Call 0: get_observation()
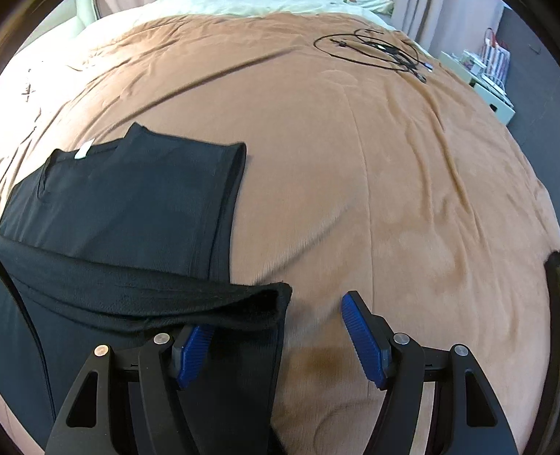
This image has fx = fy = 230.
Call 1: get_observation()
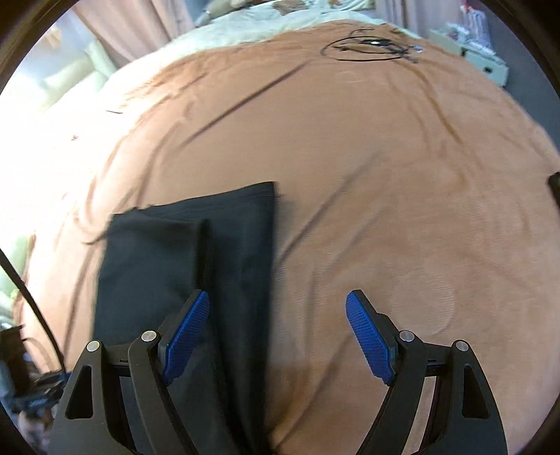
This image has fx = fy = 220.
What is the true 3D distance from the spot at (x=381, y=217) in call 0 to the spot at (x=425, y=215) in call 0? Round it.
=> 4 cm
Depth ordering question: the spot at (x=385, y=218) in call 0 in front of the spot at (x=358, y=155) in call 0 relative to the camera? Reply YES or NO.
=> YES
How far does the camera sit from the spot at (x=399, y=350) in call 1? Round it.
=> 7 cm
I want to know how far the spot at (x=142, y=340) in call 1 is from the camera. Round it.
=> 7 cm
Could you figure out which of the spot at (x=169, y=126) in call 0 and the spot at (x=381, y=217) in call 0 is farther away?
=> the spot at (x=169, y=126) in call 0
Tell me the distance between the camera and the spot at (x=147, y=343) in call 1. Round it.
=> 7 cm
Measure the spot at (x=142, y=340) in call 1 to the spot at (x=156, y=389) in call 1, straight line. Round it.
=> 3 cm
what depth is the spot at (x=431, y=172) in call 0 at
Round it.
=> 17 cm
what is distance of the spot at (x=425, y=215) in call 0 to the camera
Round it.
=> 15 cm
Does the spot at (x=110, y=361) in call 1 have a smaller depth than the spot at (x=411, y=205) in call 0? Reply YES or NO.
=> YES
